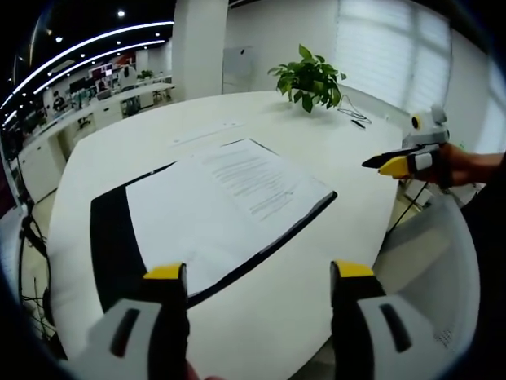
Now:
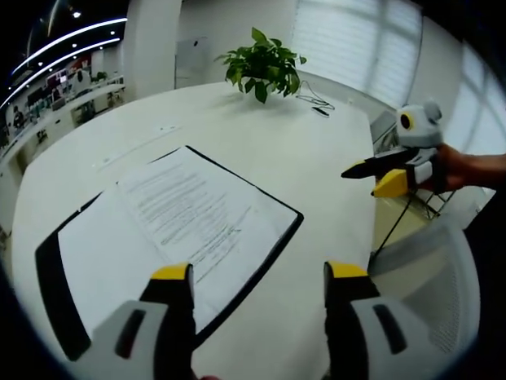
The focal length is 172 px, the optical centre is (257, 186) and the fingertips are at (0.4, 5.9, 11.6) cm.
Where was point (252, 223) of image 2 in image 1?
[301, 191]
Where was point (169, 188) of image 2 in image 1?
[238, 163]
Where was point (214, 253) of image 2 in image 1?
[274, 204]
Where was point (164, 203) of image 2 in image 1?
[235, 172]
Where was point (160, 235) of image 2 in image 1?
[233, 190]
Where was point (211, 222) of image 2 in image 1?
[272, 186]
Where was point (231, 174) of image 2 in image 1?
[286, 161]
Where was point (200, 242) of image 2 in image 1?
[264, 197]
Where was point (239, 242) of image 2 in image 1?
[292, 200]
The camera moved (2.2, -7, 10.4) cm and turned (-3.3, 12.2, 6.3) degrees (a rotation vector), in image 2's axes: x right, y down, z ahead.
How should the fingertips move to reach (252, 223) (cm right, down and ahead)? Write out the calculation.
In image 1: (301, 191)
Lens distortion: small
With the camera's turn undone = (301, 191) rotated by (3.3, -12.2, -6.3) degrees = (263, 178)
Disparity in y = 178 - 223 = -45 px
Pixels from centre = 178 - 186 = -8 px
Depth = (focal length × move down - pixels from centre × move ahead) / disparity = (172 × (-7) - (-8) × 10.4) / (-45) = (-1204 - (-83.2)) / (-45) = -1120.8 / (-45) = 24.9 cm
Right of the camera = (x - centre x) × depth / focal length = (252 - 257) × 24.9 / 172 = -0.7 cm
Down from the camera = (y - centre y) × depth / focal length = (223 - 186) × 24.9 / 172 = 5.4 cm
Offset = (right, down, depth) - fingertips = (-0.7, 5.4, 24.9) - (0.4, 5.9, 11.6) = (-1.1, -0.5, 13.3) cm
Would closing now pinch that exact spot? no
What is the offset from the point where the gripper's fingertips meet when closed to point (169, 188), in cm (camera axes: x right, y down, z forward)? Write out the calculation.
In image 1: (238, 163)
Lens distortion: small
With the camera's turn undone = (238, 163) rotated by (3.3, -12.2, -6.3) degrees = (196, 156)
Disparity in y = 156 - 188 = -32 px
Pixels from centre = 156 - 186 = -30 px
Depth = (focal length × move down - pixels from centre × move ahead) / disparity = (172 × (-7) - (-30) × 10.4) / (-32) = (-1204 - (-312)) / (-32) = -892 / (-32) = 27.9 cm
Right of the camera ≈ -15.9 cm
Down from the camera ≈ 0.5 cm
Offset = (right, down, depth) - fingertips = (-15.9, 0.5, 27.9) - (0.4, 5.9, 11.6) = (-16.3, -5.4, 16.3) cm
Would closing now pinch that exact spot? no
